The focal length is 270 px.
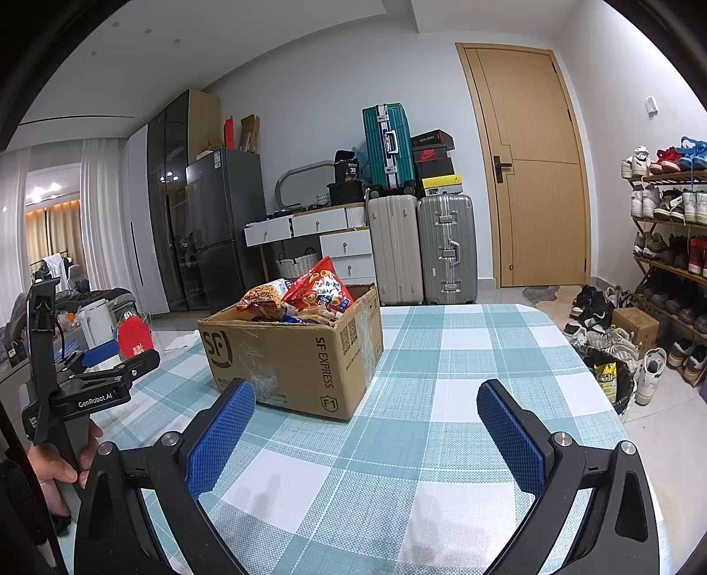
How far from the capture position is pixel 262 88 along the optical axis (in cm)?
210.8

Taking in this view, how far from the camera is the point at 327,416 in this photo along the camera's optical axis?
0.303 meters

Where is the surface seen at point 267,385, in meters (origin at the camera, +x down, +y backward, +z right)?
(0.101, -0.320, -0.124)

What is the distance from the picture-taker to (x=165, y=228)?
244.7 cm

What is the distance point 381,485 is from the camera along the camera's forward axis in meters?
0.207

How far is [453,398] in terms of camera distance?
31.2cm

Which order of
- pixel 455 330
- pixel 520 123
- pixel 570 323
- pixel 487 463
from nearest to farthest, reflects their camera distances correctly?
pixel 487 463, pixel 455 330, pixel 570 323, pixel 520 123

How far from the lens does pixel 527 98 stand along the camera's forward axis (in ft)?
5.255

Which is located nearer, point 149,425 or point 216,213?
point 149,425

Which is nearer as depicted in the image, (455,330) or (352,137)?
(455,330)

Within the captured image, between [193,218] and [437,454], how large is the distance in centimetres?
290.0

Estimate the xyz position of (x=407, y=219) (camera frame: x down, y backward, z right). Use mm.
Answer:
(-592, -1789, 296)

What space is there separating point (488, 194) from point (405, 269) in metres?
1.061

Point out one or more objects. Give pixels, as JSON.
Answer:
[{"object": "shoe rack", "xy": [672, 248]}, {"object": "bin", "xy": [606, 381]}]

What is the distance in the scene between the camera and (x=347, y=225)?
6.343ft

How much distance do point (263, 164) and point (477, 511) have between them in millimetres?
3007

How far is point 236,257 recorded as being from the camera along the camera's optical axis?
2.206 metres

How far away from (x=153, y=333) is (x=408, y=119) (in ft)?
8.063
